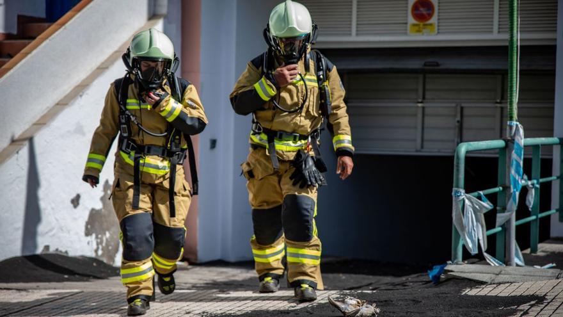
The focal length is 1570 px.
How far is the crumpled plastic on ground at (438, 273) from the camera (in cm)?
1250.3
